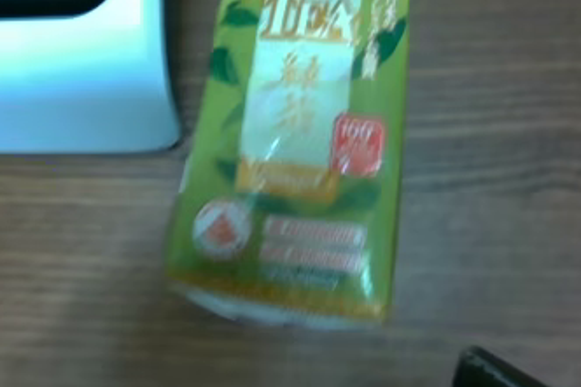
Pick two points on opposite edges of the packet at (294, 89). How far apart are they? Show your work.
Real size ≈ 5.2 cm
Opposite edges: (208, 83), (403, 97)
Apparent size = √((403 - 208)² + (97 - 83)²) = 196 px
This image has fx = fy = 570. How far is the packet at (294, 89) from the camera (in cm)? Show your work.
Depth = focal length · real size / apparent size = 570 · 5.2 / 196 = 15.1 cm
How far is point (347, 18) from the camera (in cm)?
15.2
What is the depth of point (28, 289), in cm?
19.4
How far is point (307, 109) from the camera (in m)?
0.148
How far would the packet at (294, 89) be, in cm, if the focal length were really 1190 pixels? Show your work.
Depth = focal length · real size / apparent size = 1190 · 5.2 / 196 = 31.6 cm
